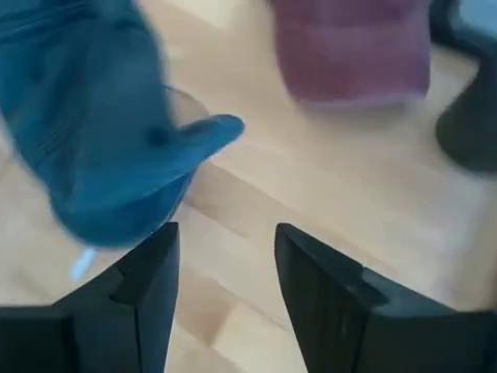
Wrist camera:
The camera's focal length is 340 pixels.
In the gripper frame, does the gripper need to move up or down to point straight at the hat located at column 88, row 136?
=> Up.
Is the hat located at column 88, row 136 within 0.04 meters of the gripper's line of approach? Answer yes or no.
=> No.
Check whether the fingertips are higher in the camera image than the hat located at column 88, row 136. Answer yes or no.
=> No.
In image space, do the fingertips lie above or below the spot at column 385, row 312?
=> Above.
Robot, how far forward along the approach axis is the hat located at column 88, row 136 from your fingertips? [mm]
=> 65 millimeters.
